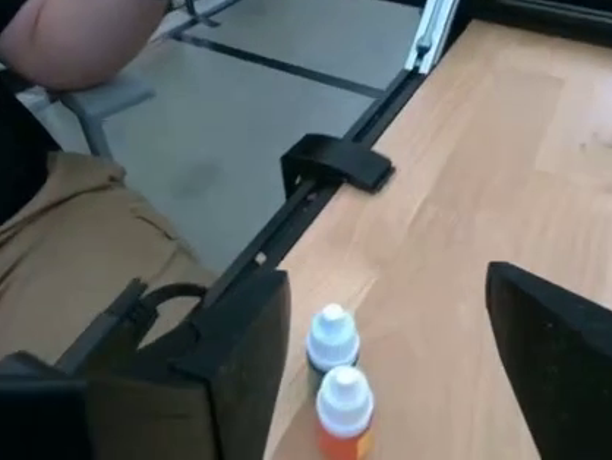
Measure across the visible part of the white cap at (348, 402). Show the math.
True size ~ 1.7 cm
Edge pixels: (316, 402), (372, 402)
Size in the image = 372 - 316 = 56 px
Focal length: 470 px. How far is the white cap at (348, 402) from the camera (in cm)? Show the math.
Distance from the camera = focal length * true size / size in the image = 470 * 1.7 / 56 = 14.3 cm
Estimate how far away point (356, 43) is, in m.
2.145
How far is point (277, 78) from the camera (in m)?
1.931
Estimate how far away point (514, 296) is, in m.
0.092
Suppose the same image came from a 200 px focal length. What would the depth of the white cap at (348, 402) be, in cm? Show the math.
Distance from the camera = focal length * true size / size in the image = 200 * 1.7 / 56 = 6.1 cm
